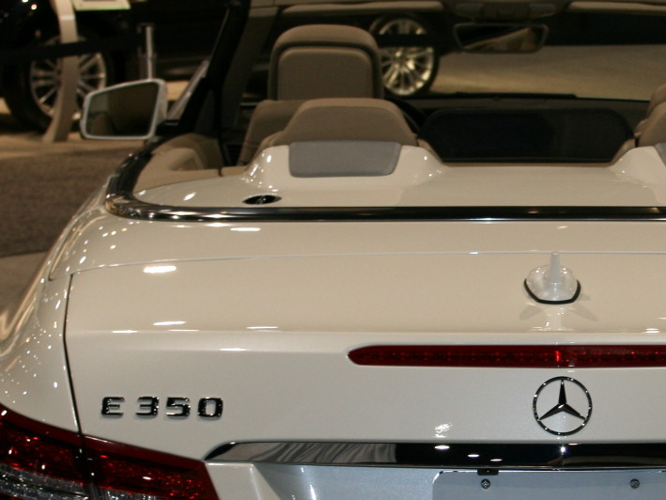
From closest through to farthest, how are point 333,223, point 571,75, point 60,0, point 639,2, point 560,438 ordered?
point 560,438, point 333,223, point 639,2, point 60,0, point 571,75

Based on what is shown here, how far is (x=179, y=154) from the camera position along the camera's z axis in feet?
11.0

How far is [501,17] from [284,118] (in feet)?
2.62

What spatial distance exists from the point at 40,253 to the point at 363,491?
6139mm

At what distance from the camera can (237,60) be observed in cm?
408

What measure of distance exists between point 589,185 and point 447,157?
0.68 meters

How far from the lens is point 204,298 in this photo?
2294 millimetres

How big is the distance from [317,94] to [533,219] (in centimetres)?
120

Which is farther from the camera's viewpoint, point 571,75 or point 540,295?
point 571,75

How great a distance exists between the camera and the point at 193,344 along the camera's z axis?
7.21 ft

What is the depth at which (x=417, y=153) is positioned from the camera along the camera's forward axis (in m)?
2.93

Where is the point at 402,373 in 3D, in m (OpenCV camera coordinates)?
(0.09, 0.15, 2.12)

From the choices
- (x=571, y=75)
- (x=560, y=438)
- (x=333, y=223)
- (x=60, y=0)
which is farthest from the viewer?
(x=571, y=75)

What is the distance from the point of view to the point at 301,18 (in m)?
4.17

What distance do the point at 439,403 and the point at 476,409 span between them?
5 cm

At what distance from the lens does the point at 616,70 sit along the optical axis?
54.8 ft

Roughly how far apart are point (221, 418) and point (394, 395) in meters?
0.22

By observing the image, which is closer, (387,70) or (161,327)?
(161,327)

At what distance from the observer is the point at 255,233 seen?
253cm

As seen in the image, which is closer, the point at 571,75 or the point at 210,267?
the point at 210,267

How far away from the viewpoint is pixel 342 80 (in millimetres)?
3651

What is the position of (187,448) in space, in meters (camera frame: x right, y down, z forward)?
(-0.18, 0.25, 2.15)

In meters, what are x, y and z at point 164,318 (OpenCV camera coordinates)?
(-0.22, 0.09, 2.26)
